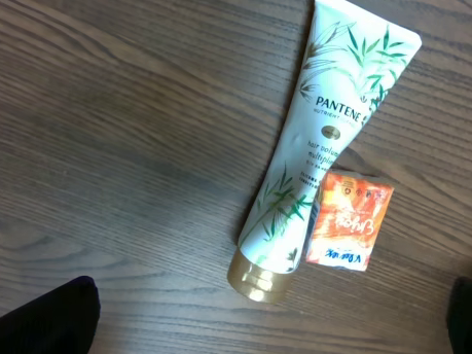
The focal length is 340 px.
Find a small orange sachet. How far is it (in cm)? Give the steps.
Location: (352, 198)
Opposite edges: (331, 266), (360, 176)
Size in the image = sqrt((360 - 331)^2 + (266 - 176)^2) = 95 px
Real size ≈ 7.4 cm
Depth = focal length * real size / size in the image = 340 * 7.4 / 95 = 26.5 cm
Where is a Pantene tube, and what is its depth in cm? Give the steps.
Location: (361, 48)
Opposite edges: (241, 292), (371, 13)
Size in the image = sqrt((371 - 241)^2 + (292 - 13)^2) = 308 px
Real size ≈ 20.9 cm
Depth = focal length * real size / size in the image = 340 * 20.9 / 308 = 23.1 cm
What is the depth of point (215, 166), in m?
0.258
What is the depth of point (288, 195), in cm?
22.3
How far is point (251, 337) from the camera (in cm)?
31.5
